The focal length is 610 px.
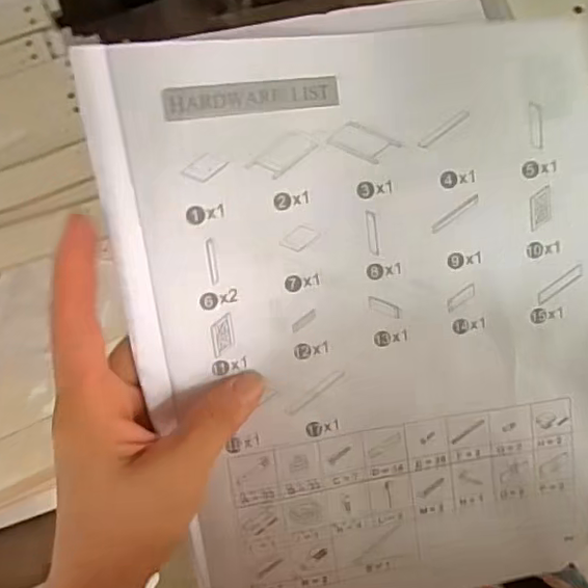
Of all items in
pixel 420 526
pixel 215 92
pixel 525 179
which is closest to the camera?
pixel 215 92

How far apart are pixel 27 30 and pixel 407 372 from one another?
1.293 metres

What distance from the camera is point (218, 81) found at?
0.249 metres

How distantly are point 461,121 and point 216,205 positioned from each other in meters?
0.115

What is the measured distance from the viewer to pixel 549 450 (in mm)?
302

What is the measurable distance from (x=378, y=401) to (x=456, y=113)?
0.457 feet

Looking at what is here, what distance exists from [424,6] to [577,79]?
79mm

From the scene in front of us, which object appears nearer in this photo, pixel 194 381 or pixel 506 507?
pixel 194 381

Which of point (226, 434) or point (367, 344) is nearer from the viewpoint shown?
point (226, 434)

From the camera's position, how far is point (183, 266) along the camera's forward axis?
262 millimetres

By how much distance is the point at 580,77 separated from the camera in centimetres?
27.7

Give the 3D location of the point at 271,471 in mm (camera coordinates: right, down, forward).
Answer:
(-10, 85, 293)

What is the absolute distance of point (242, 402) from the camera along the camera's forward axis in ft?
0.900

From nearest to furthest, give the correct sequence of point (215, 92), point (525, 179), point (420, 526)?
point (215, 92)
point (525, 179)
point (420, 526)

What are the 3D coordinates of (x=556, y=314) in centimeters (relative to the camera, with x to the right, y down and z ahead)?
(12.8, 1.0, 28.6)

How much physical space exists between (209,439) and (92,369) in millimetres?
55

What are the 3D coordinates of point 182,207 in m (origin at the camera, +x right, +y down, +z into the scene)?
(-0.045, -0.035, 0.256)

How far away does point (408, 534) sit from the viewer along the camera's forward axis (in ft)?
1.004

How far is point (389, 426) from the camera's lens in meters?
0.296

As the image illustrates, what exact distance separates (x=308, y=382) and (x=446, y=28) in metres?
0.172

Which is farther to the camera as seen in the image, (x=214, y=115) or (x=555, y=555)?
(x=555, y=555)

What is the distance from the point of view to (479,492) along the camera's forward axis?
0.305 metres

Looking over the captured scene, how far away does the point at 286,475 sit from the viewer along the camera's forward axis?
29.4 cm
